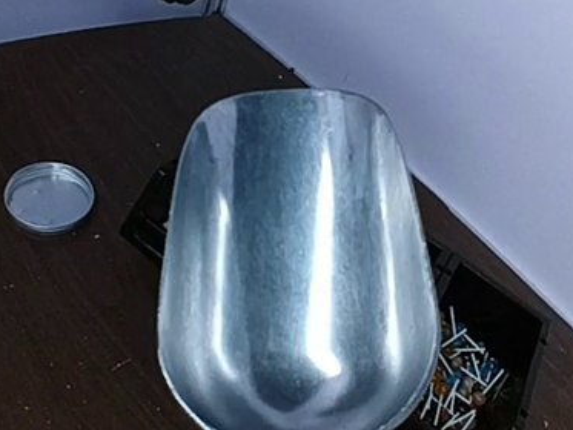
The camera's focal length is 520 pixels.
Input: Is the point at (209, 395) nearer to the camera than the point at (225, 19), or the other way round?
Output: the point at (209, 395)
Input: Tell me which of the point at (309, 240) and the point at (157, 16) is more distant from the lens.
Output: the point at (157, 16)
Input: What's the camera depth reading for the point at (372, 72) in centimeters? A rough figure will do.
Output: around 71 centimetres
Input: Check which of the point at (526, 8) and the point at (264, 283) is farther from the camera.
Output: the point at (526, 8)
